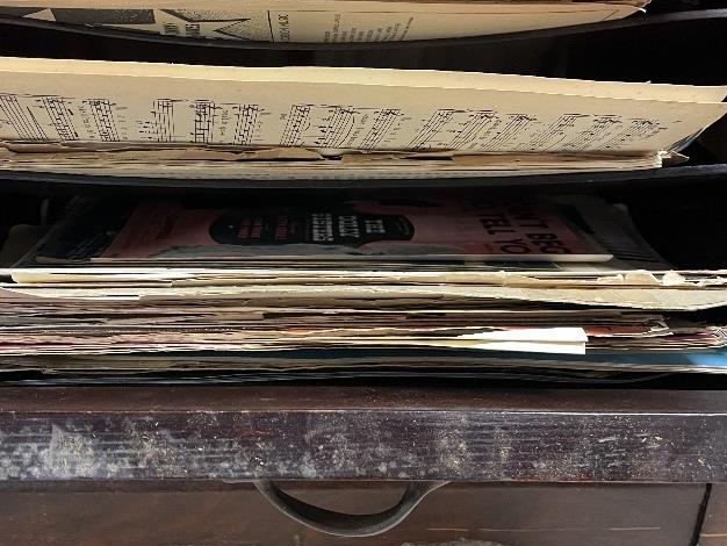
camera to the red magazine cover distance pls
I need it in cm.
39.3cm.

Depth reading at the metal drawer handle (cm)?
33.2cm.

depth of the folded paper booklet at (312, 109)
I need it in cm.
31.2cm.

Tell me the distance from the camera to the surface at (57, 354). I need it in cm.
32.8cm.

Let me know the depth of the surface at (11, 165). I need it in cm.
33.0cm.

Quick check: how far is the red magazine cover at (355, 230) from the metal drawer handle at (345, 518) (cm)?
12.4cm.

